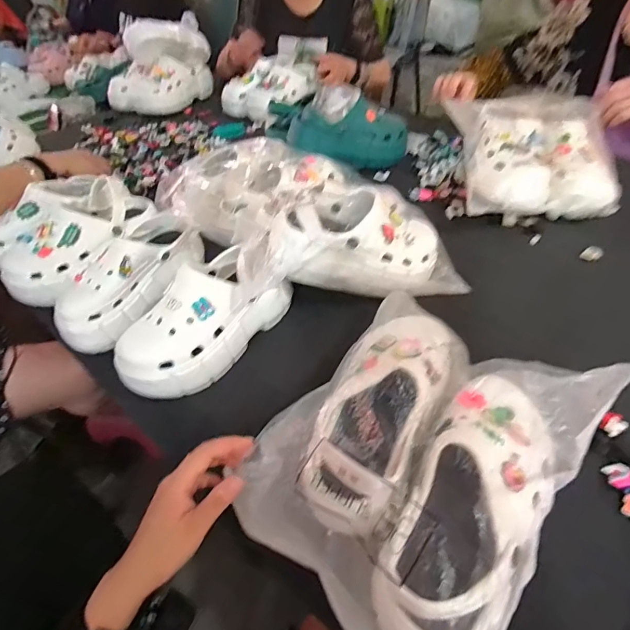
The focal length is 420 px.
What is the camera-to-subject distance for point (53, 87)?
72.60 inches

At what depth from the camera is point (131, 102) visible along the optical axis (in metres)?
1.246

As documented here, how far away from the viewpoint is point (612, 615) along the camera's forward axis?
0.334 m

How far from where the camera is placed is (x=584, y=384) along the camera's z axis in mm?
388

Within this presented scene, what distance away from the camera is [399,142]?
0.884m

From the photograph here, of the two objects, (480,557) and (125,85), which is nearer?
(480,557)

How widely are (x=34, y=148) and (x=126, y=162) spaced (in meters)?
0.211

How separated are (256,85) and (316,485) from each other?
3.685 feet

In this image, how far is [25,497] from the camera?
77.1 centimetres

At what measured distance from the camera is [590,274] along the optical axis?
645 millimetres

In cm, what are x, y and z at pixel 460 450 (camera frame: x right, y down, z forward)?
(10.9, 10.1, 30.9)

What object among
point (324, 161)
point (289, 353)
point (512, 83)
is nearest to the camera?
point (289, 353)

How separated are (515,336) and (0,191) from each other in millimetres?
880

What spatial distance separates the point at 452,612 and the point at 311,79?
124.2 centimetres

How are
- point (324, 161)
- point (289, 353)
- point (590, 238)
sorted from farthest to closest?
1. point (324, 161)
2. point (590, 238)
3. point (289, 353)

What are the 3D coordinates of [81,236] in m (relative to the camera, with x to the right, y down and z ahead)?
(-0.366, -0.124, 0.656)

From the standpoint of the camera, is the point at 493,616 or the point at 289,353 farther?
the point at 289,353

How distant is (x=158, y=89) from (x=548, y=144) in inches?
41.50

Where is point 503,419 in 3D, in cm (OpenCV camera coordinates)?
(17.1, 9.6, 37.8)

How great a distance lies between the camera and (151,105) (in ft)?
3.992

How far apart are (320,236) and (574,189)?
0.461 metres

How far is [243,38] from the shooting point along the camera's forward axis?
121.2cm

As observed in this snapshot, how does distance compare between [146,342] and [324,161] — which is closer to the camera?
[146,342]
